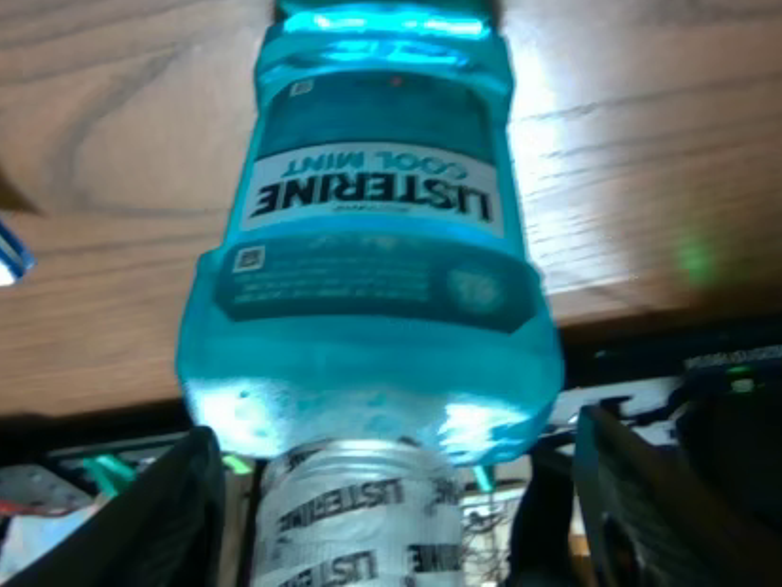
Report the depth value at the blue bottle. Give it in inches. 4.0
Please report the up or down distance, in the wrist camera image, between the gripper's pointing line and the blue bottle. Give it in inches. 0.6 up
